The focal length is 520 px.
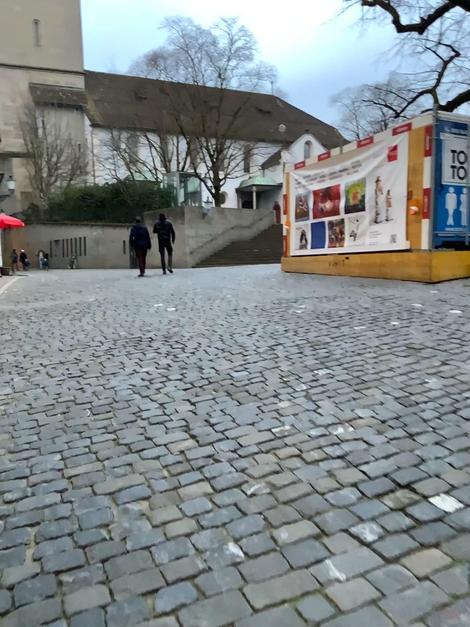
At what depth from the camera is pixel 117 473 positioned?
2695 mm

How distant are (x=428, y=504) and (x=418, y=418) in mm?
969

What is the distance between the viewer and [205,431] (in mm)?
3193

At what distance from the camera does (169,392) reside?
157 inches

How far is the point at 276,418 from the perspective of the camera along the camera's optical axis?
3330 millimetres

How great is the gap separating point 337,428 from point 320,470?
1.73 feet

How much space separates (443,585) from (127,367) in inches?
132

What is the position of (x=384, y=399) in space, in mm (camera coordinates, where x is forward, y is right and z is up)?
(3553, 1027, -632)

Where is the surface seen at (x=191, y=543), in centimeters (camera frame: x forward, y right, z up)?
(208, -17, -95)

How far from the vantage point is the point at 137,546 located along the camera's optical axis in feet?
6.84

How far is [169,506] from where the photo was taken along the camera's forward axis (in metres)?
2.36

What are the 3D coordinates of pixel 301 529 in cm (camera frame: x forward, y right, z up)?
(217, 28, -93)

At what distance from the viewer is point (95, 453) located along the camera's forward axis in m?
2.94

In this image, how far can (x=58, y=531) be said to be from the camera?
86.8 inches

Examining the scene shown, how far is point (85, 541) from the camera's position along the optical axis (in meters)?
2.13

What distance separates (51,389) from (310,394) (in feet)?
6.74

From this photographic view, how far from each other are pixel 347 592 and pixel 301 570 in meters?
0.19
